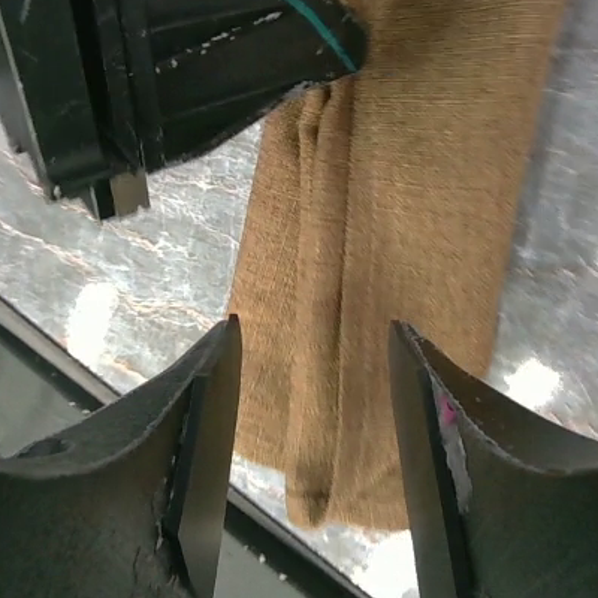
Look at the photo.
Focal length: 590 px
[INFO] the cloth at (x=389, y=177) lateral position vs fingertips: Right: 0.023 meters.
[INFO] the cloth along-axis offset from the fingertips: 0.056 meters.
